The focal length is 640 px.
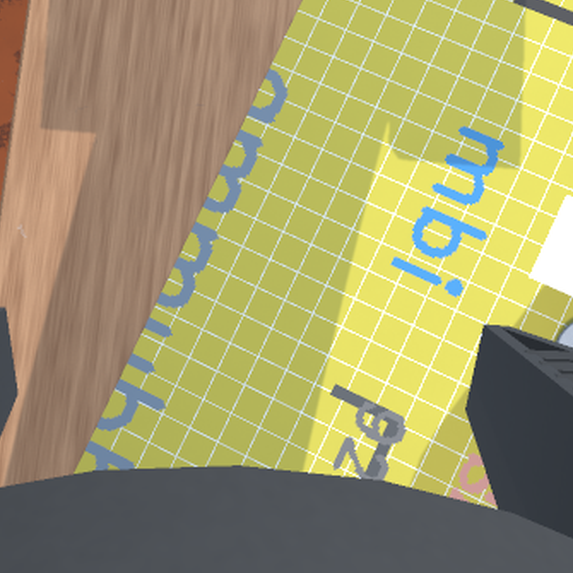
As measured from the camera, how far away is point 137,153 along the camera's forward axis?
0.662 ft

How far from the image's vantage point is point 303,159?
199mm

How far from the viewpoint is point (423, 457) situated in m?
0.191

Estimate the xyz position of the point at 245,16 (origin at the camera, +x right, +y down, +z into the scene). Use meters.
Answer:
(-0.014, -0.087, 0.205)

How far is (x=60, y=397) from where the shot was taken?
196mm

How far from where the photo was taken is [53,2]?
0.207 metres

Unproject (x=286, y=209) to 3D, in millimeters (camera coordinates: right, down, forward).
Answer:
(0, -24, 198)

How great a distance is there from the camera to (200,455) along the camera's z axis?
0.192 meters

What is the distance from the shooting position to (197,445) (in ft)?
0.632

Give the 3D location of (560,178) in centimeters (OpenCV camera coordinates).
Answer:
(8.2, -3.2, 19.7)

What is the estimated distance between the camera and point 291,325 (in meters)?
0.195

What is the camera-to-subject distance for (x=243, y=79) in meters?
0.203
